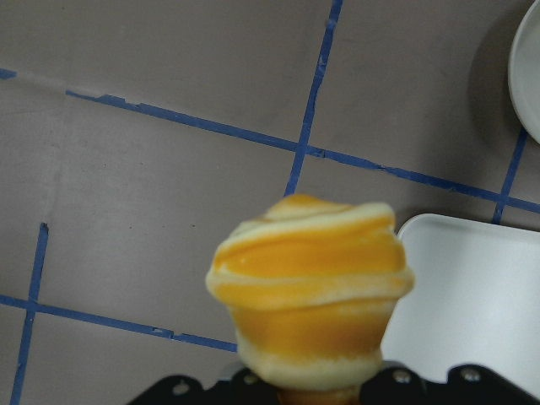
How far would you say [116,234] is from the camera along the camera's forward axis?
0.424 metres

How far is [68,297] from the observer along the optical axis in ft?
1.413

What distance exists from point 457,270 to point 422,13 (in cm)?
28.7

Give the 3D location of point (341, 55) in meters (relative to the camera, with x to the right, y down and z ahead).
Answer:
(0.070, -0.152, 0.411)

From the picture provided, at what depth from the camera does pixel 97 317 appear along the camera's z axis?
43.6cm

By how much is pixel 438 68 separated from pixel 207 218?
298 millimetres

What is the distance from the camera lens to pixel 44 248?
0.421m

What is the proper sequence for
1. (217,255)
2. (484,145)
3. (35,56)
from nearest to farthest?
(217,255) < (35,56) < (484,145)

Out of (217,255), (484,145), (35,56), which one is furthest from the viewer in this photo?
(484,145)

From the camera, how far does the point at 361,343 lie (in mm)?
117

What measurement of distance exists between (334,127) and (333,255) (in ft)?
1.045

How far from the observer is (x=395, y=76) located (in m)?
0.417

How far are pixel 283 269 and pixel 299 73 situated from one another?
330 millimetres

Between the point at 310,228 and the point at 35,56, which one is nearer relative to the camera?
the point at 310,228

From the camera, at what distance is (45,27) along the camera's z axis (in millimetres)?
387

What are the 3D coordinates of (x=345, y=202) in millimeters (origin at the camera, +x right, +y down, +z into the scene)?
(78, 2, 434)

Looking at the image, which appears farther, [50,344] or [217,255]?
[50,344]

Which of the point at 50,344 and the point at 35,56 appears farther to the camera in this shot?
the point at 50,344

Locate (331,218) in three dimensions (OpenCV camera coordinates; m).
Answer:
(0.018, 0.006, 0.127)

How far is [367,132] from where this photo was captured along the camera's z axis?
0.424m

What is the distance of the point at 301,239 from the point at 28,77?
1.304 ft

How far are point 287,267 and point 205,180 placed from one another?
0.313m

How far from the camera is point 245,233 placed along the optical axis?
5.21 inches
